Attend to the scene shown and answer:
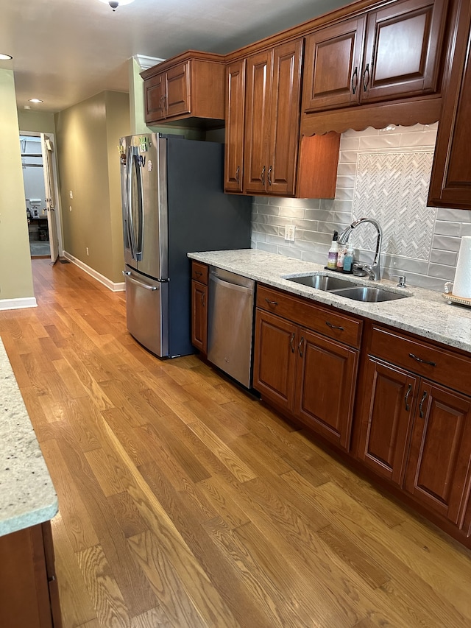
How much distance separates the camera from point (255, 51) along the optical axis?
2.97m

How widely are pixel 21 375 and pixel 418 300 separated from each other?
2.87 metres

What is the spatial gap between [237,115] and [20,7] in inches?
61.2

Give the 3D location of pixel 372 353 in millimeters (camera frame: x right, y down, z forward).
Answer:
(638, 182, 2084)

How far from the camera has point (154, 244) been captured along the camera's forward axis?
3520 millimetres

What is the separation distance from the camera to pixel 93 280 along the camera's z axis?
6605 millimetres

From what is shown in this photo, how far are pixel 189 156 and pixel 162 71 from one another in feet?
2.65

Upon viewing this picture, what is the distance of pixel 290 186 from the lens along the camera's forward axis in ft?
9.40

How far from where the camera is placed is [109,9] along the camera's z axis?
114 inches

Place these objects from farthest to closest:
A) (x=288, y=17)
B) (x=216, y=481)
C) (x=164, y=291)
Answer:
(x=164, y=291)
(x=288, y=17)
(x=216, y=481)

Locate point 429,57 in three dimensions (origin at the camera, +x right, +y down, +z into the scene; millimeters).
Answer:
(853, -1127, 1961)

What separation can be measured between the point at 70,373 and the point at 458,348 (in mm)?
2799

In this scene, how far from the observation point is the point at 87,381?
3.34 metres

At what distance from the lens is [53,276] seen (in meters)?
6.88

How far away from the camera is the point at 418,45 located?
2.00m

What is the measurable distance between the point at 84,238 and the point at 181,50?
3956mm

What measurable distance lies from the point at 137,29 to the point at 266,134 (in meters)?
1.27

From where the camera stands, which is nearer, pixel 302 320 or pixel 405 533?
pixel 405 533

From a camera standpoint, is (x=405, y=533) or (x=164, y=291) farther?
(x=164, y=291)

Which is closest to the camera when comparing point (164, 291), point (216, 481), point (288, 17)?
point (216, 481)

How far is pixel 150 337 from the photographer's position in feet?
12.6

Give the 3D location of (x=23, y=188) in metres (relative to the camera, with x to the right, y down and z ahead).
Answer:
(-2.35, -1.39, 4.93)

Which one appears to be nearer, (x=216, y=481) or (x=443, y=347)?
(x=443, y=347)
